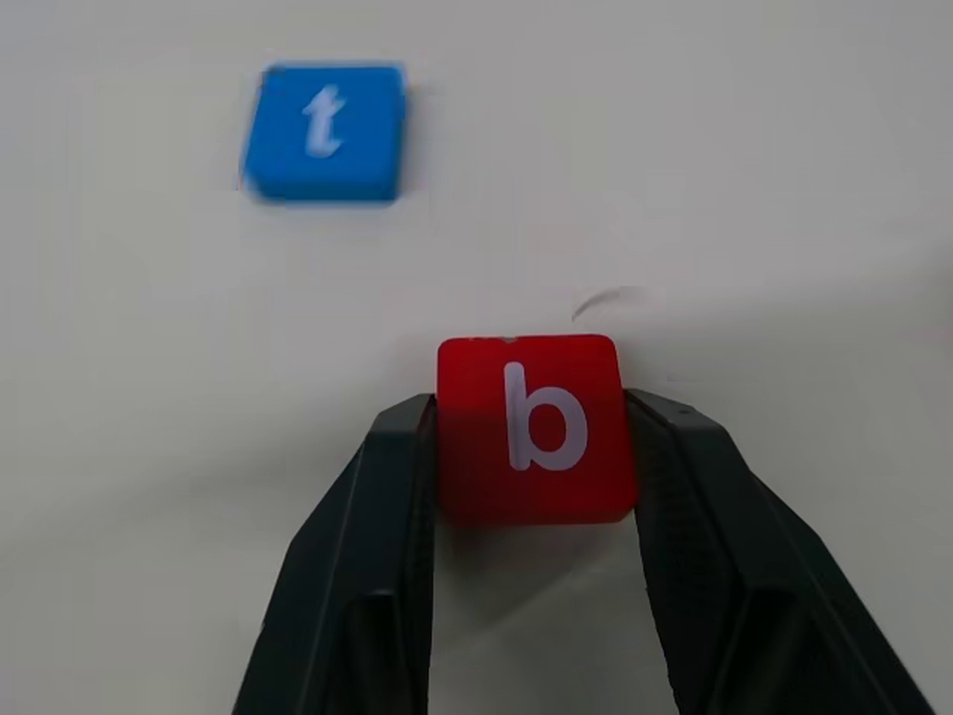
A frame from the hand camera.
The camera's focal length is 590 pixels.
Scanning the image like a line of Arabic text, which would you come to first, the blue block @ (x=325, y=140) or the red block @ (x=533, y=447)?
the red block
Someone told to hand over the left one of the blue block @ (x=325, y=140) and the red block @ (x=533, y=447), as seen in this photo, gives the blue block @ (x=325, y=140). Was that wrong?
no
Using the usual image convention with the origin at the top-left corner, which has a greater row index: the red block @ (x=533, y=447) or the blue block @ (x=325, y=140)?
the red block
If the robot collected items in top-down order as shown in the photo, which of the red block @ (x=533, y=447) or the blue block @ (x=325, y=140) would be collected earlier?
the blue block
